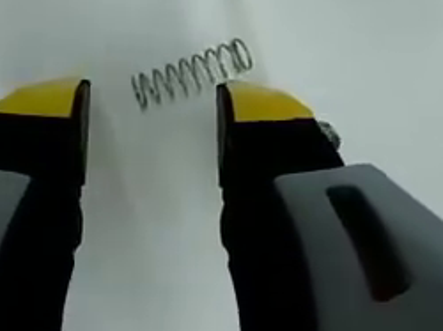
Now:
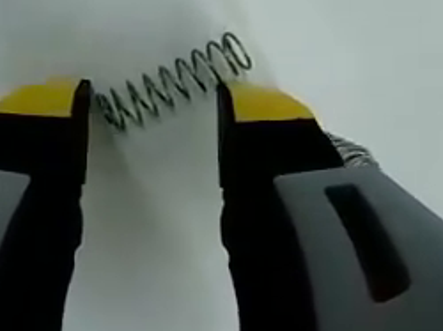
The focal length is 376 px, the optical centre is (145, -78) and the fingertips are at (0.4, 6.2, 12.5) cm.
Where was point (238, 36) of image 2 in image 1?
[245, 42]
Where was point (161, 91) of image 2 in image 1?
[173, 81]
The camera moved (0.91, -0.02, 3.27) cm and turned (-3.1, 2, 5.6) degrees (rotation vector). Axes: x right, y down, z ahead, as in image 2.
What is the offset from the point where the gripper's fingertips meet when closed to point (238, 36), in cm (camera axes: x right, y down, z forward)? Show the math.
In image 1: (245, 42)
Lens distortion: too large to triangulate
Estimated depth ≈ 13.2 cm
Right of the camera ≈ 3.4 cm
Down from the camera ≈ 4.2 cm
From the fingertips = (right, down, depth) − fingertips = (3.4, 4.2, 13.2) − (0.4, 6.2, 12.5) = (3.0, -2.0, 0.7) cm
If I closed now, would that point be between the fingertips? no
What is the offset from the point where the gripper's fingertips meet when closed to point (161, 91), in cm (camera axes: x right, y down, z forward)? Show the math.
In image 1: (173, 81)
Lens distortion: significant, but it mostly cancels in the depth
Without the rotation = (173, 81) rotated by (3.1, -2, -5.6) degrees = (173, 54)
Disparity in y = 54 − 91 = -37 px
Pixels from centre = 54 − (-78) = 132 px
Depth = (focal length × move down − pixels from centre × move ahead) / disparity = (376 × (-0.02) − 132 × 3.27) / (-37) = (-7.52 − 431.64) / (-37) = -439.16 / (-37) = 11.9 cm
Right of the camera ≈ 0.5 cm
Down from the camera ≈ 5.8 cm
From the fingertips = (right, down, depth) − fingertips = (0.5, 5.8, 11.9) − (0.4, 6.2, 12.5) = (0.1, -0.4, -0.6) cm
If I closed now, would that point be between the fingertips? yes
